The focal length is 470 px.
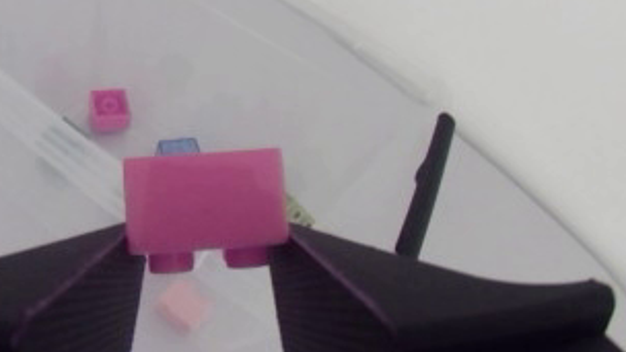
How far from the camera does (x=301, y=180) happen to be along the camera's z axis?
369 mm

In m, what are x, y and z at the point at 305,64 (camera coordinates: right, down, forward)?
(-0.004, -0.073, 0.306)

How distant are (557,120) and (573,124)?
2.2cm

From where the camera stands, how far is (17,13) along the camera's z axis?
9.77 inches

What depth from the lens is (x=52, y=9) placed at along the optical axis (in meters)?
0.278

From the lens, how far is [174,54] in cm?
33.8

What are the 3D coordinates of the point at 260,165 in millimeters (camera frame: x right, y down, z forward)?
(-11, -2, 94)

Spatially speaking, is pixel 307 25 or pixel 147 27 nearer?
pixel 307 25

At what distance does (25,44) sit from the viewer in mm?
272

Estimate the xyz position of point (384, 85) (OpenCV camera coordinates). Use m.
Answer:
(0.046, -0.056, 0.295)

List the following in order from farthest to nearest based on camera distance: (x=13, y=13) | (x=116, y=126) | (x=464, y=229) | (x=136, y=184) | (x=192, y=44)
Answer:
(x=464, y=229) > (x=116, y=126) > (x=192, y=44) > (x=13, y=13) > (x=136, y=184)

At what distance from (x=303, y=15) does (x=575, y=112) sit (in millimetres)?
373

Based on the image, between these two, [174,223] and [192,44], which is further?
[192,44]

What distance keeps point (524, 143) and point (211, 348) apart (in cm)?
43.2

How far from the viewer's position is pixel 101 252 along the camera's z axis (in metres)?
0.071

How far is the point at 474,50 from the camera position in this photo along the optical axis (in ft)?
1.672

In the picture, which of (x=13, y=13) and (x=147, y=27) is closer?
(x=13, y=13)

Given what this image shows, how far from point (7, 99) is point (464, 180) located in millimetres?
471

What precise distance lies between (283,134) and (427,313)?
302 mm

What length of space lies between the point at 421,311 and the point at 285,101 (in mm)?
287

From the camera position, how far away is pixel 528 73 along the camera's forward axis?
1.611 feet

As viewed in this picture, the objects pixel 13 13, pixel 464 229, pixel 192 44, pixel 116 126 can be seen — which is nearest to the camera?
pixel 13 13

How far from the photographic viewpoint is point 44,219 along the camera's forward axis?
29.7 cm
